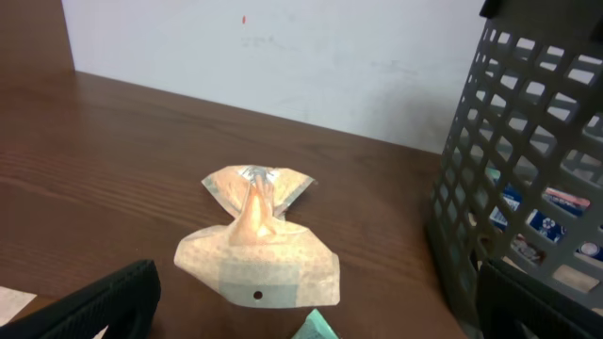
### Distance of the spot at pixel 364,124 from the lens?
60.2 centimeters

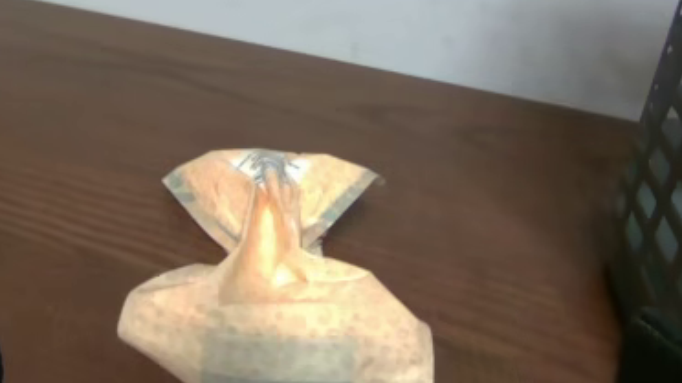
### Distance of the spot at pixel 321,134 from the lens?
48.6 centimeters

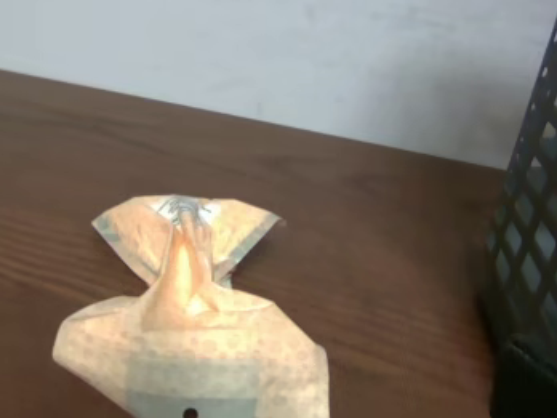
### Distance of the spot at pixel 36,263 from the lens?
34.3 centimeters

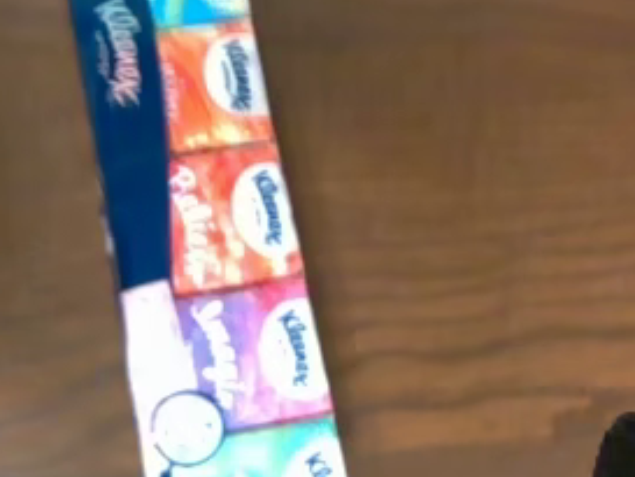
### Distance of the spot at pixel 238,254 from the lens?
28.8 centimeters

